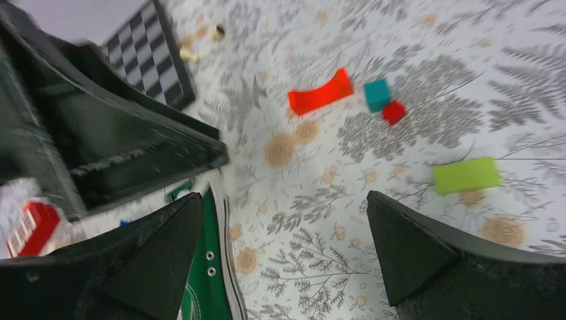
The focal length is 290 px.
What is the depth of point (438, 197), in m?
0.27
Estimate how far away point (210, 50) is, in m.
0.49
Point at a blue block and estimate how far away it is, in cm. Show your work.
Position in the image: (378, 96)
Opposite edges: (373, 81), (382, 109)
Size in the image = √((382 − 373)² + (109 − 81)²) = 29 px
Real size ≈ 3.2 cm
Depth = focal length × real size / size in the image = 290 × 3.2 / 29 = 32.0 cm
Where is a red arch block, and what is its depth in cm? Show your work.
Position in the image: (305, 100)
Opposite edges: (290, 104), (348, 80)
Size in the image = √((348 − 290)² + (104 − 80)²) = 63 px
Real size ≈ 7.3 cm
Depth = focal length × real size / size in the image = 290 × 7.3 / 63 = 33.6 cm
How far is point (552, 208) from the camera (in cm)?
23.5
